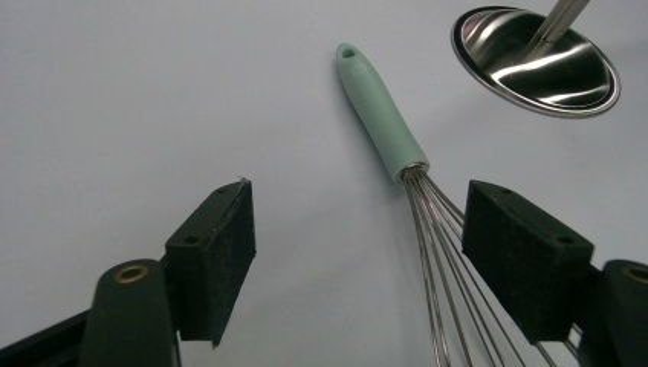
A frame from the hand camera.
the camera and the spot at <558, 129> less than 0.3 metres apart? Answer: Yes
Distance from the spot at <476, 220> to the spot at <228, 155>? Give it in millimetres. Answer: Looks like 144 millimetres.
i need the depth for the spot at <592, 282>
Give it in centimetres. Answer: Close to 6.6 centimetres.
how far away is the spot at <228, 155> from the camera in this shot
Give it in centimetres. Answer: 19.5 centimetres from the camera.
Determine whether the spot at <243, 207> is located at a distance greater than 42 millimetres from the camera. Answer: Yes
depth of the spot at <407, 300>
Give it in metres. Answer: 0.162 metres or so.
